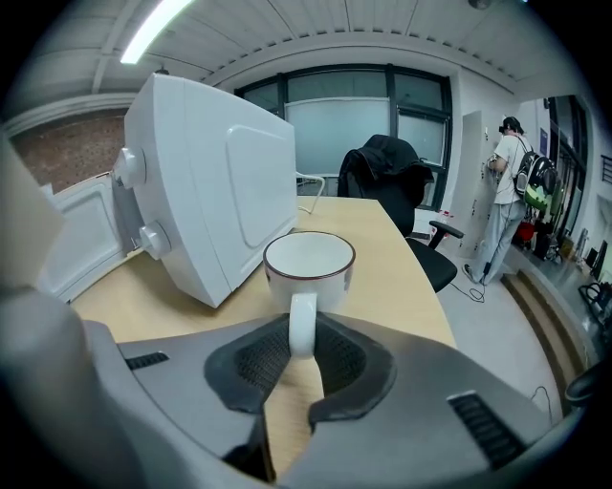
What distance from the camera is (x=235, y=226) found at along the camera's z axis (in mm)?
178

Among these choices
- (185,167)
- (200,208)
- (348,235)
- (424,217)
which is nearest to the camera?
(185,167)

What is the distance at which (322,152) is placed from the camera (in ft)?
7.132

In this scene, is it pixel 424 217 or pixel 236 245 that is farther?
pixel 424 217

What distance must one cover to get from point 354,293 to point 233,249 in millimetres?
181

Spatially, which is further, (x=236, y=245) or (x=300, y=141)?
(x=300, y=141)

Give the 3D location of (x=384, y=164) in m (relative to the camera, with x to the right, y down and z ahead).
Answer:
(0.485, -0.456, 0.719)

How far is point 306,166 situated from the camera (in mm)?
2363

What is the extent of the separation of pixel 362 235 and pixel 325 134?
95.21 inches

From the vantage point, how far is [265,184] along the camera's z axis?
0.737 ft

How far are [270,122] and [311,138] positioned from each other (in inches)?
97.11

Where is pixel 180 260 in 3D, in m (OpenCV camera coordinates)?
(-0.132, 0.019, 0.130)

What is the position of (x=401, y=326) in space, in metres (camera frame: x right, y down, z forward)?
(0.123, 0.104, 0.144)

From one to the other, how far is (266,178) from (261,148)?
0.048m

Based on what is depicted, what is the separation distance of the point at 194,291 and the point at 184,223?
9.9 cm

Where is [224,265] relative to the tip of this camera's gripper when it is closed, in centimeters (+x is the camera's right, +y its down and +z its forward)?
(-9.0, -2.4, 6.1)

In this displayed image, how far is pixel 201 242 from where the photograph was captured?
0.133 m

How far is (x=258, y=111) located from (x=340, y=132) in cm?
245.4

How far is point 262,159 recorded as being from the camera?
0.669 feet

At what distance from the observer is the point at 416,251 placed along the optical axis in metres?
0.773

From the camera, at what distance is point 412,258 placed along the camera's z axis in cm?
25.6

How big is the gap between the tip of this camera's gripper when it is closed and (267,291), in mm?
115

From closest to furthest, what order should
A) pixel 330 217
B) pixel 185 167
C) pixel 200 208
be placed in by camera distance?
1. pixel 185 167
2. pixel 200 208
3. pixel 330 217

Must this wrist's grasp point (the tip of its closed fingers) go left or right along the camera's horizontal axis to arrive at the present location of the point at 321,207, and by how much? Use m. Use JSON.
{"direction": "right", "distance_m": 0.090}

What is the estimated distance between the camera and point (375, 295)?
192 millimetres

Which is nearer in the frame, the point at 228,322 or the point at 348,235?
the point at 228,322

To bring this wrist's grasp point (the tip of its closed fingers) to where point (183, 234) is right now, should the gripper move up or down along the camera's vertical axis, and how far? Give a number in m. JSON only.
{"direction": "up", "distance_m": 0.061}
